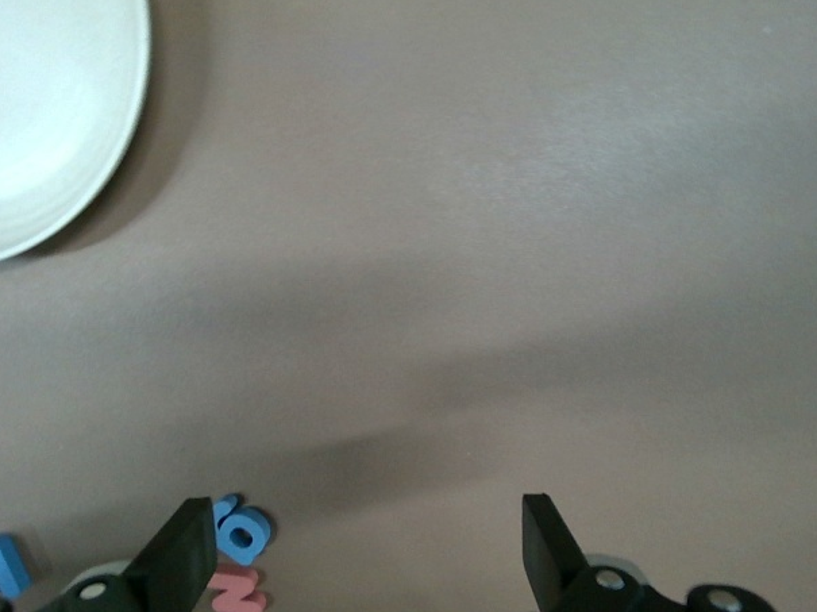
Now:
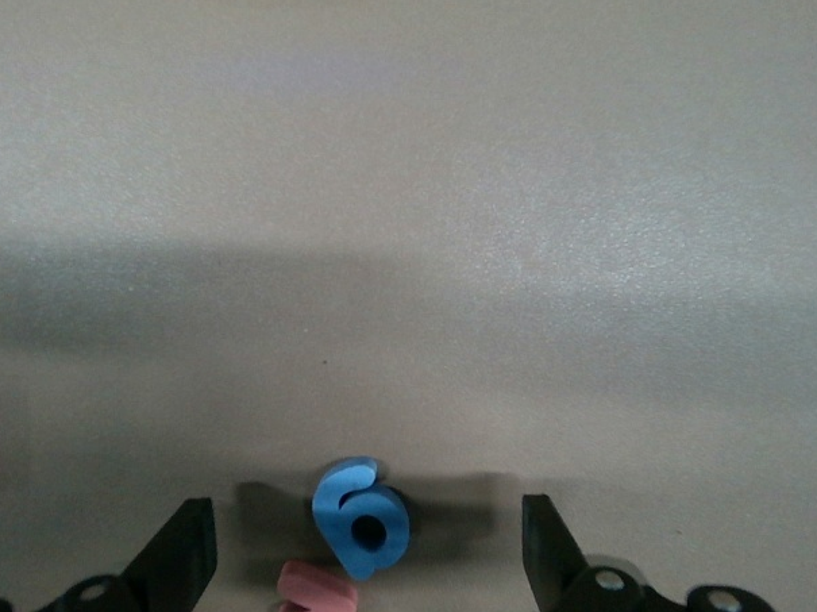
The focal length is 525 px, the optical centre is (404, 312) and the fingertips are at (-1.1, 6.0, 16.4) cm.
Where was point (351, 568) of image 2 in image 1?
[239, 559]
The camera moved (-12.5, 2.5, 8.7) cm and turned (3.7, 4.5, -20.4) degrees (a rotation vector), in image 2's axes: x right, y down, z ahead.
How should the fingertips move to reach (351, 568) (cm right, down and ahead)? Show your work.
In image 1: (239, 559)
Lens distortion: small
Without the rotation = (239, 559) rotated by (-3.7, -4.5, 20.4) degrees = (99, 524)
Disparity in x = 99 - 351 = -252 px
Pixels from centre = 99 - 404 = -305 px
Depth = (focal length * move right - pixels from centre * move ahead) / disparity = (525 * (-12.5) - (-305) * 8.7) / (-252) = (-6562.5 - (-2653.5)) / (-252) = -3909 / (-252) = 15.5 cm
Right of the camera = (x - centre x) * depth / focal length = (351 - 404) * 15.5 / 525 = -1.6 cm
Down from the camera = (y - centre y) * depth / focal length = (568 - 312) * 15.5 / 525 = 7.6 cm
Offset = (right, down, depth) - fingertips = (-1.6, 7.6, 15.5) - (-1.1, 6.0, 16.4) = (-0.5, 1.6, -0.9) cm
If I closed now, would that point be between the fingertips? maybe
